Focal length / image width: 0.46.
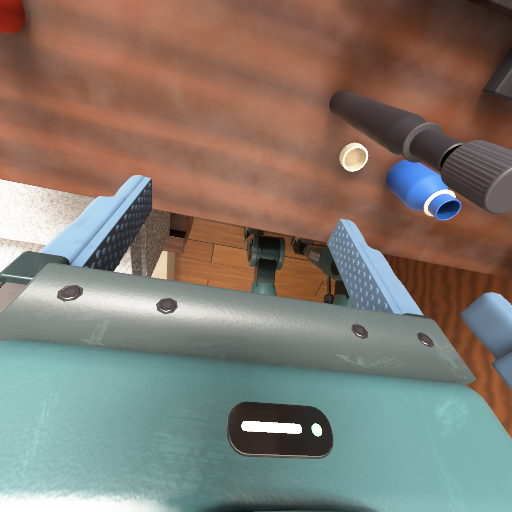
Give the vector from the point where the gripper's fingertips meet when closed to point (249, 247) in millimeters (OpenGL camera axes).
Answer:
(-16, 1, -630)

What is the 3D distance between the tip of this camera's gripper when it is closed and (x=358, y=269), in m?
0.070

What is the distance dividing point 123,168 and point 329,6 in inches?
9.89

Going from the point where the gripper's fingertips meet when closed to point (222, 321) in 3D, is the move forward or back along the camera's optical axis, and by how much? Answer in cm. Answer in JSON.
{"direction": "back", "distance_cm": 9.2}

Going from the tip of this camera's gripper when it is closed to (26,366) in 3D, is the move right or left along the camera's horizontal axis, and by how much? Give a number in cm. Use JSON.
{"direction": "left", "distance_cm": 3.4}

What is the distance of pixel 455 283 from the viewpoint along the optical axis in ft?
2.128

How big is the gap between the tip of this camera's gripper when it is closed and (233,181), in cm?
16.3

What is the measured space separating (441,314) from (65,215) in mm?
887

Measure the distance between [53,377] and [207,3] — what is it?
280mm

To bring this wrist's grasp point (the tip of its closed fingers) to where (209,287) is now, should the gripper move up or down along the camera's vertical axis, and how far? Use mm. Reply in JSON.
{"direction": "down", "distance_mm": 34}

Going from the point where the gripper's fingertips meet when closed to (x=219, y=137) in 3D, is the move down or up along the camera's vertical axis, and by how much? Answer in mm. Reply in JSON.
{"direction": "up", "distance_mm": 102}

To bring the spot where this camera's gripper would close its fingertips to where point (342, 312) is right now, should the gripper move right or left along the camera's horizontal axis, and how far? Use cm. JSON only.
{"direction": "right", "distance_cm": 2.9}

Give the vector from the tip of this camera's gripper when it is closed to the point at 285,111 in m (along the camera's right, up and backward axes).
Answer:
(0.035, 0.122, -0.104)

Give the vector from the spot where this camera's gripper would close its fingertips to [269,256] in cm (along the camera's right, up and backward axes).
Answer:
(4.3, -2.7, -55.8)

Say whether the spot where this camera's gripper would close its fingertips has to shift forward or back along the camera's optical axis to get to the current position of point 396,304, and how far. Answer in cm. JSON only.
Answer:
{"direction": "back", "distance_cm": 5.0}

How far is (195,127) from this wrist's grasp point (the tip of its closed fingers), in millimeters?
166

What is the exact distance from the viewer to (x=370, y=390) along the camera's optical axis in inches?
2.11

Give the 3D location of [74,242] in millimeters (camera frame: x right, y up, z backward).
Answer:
(-61, 5, -83)

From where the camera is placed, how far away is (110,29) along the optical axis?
0.697ft

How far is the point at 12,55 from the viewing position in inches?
8.71
